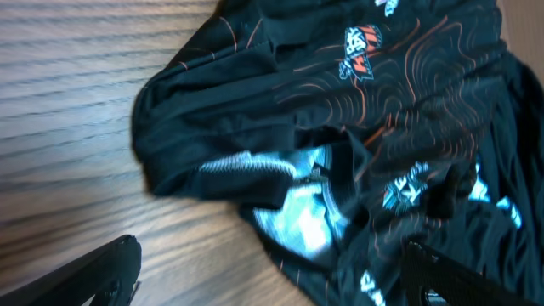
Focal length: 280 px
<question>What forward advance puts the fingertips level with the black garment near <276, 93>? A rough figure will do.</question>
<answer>4 in</answer>
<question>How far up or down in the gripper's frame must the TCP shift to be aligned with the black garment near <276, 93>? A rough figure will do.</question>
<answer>1 in up</answer>
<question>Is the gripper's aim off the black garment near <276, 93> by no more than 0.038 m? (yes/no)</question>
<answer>yes</answer>
